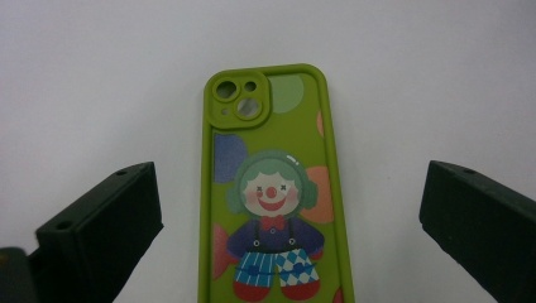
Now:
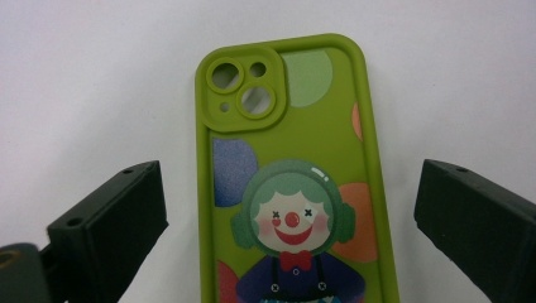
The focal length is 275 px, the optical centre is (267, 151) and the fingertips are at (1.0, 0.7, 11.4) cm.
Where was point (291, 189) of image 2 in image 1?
[271, 170]
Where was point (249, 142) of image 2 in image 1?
[242, 136]
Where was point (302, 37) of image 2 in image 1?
[283, 65]
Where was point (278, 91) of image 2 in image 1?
[264, 102]
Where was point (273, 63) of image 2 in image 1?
[261, 82]
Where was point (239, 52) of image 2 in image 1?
[237, 74]
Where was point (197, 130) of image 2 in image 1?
[203, 127]
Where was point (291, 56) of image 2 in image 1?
[274, 78]
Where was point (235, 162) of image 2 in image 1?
[231, 150]
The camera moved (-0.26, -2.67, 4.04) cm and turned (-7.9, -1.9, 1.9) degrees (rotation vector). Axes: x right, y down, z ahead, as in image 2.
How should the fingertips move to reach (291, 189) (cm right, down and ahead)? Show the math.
In image 1: (271, 170)
Lens distortion: small
Corrected for the turn = (271, 170) rotated by (7.9, 1.9, -1.9) degrees = (280, 132)
Parallax in y = 132 - 189 = -57 px
Pixels from centre = 132 - 151 = -19 px
Depth = (focal length · move down - pixels from centre · move ahead) / parallax = (275 · (-2.67) - (-19) · 4.04) / (-57) = (-734.25 - (-76.76)) / (-57) = -657.49 / (-57) = 11.5 cm
Right of the camera = (x - centre x) · depth / focal length = (291 - 267) · 11.5 / 275 = 1.0 cm
Down from the camera = (y - centre y) · depth / focal length = (189 - 151) · 11.5 / 275 = 1.6 cm
From the fingertips = (right, down, depth) - fingertips = (1.0, 1.6, 11.5) - (1.0, 0.7, 11.4) = (0.0, 0.9, 0.1) cm
Between the fingers? yes
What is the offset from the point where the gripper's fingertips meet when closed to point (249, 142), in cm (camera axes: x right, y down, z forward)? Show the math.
In image 1: (242, 136)
Lens distortion: small
Corrected for the turn = (242, 136) rotated by (7.9, 1.9, -1.9) degrees = (250, 98)
Parallax in y = 98 - 142 = -44 px
Pixels from centre = 98 - 151 = -53 px
Depth = (focal length · move down - pixels from centre · move ahead) / parallax = (275 · (-2.67) - (-53) · 4.04) / (-44) = (-734.25 - (-214.12)) / (-44) = -520.13 / (-44) = 11.8 cm
Right of the camera = (x - centre x) · depth / focal length = (249 - 267) · 11.8 / 275 = -0.8 cm
Down from the camera = (y - centre y) · depth / focal length = (142 - 151) · 11.8 / 275 = -0.4 cm
From the fingertips = (right, down, depth) - fingertips = (-0.8, -0.4, 11.8) - (1.0, 0.7, 11.4) = (-1.8, -1.1, 0.4) cm
Between the fingers? maybe
